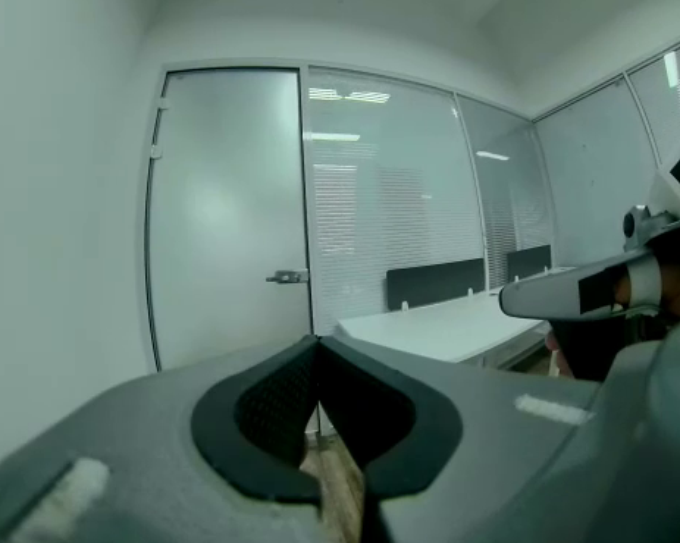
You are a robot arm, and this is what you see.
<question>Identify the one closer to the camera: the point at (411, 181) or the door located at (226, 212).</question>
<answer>the door located at (226, 212)</answer>
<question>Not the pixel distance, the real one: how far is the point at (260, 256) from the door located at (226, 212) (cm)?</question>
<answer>28cm</answer>
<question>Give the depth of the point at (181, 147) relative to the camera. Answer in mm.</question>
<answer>865mm</answer>
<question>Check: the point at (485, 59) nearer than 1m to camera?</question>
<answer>no</answer>
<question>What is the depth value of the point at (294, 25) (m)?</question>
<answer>0.95m</answer>
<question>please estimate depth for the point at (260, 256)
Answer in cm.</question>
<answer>105cm</answer>
